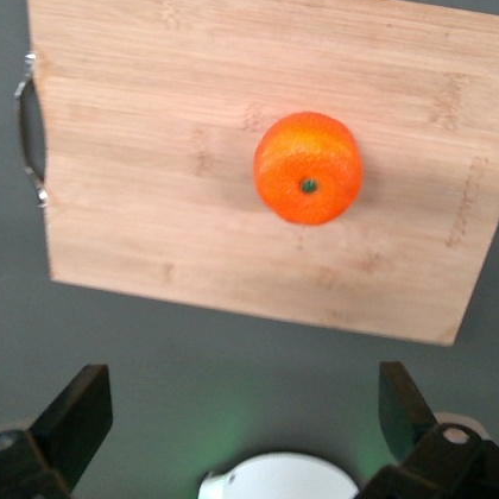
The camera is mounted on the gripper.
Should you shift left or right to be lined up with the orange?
right
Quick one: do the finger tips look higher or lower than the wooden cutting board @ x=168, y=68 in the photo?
lower
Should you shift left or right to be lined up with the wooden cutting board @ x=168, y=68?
left
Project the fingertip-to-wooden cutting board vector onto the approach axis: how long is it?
14.9 centimetres
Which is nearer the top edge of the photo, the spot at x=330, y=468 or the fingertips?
the fingertips
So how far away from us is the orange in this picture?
26.2 centimetres
